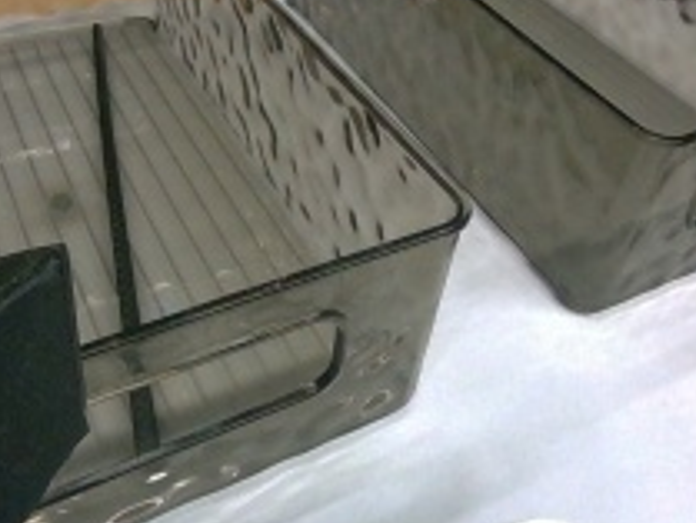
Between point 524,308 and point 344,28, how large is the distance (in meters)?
0.168

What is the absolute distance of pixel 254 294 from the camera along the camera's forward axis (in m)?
0.145

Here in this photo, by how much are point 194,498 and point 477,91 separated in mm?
169

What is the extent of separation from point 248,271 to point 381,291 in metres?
0.094

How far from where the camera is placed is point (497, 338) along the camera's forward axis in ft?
0.798

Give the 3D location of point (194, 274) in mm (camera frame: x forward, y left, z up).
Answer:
(249, 52, -4)

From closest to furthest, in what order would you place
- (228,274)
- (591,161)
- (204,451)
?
(204,451)
(591,161)
(228,274)

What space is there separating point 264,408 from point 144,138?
0.521 feet

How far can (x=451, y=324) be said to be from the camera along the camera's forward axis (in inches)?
9.67

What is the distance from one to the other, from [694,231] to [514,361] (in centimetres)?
7.8

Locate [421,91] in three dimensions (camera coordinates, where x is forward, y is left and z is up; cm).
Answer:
(29.9, -3.1, 7.1)

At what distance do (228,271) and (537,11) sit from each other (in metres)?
0.268

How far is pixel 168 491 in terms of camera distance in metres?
0.183

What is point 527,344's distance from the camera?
0.794 ft

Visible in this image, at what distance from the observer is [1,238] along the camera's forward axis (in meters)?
0.253

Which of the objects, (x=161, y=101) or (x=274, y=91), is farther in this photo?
(x=161, y=101)

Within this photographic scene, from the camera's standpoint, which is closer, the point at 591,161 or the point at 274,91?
the point at 591,161

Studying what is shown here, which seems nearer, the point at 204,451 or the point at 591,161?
the point at 204,451

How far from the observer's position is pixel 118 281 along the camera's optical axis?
24.3 cm

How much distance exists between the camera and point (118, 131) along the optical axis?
0.981 feet

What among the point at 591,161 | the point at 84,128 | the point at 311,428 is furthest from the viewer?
the point at 84,128

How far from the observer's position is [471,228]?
0.280m

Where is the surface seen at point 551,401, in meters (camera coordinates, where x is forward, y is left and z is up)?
(0.227, -0.064, -0.044)
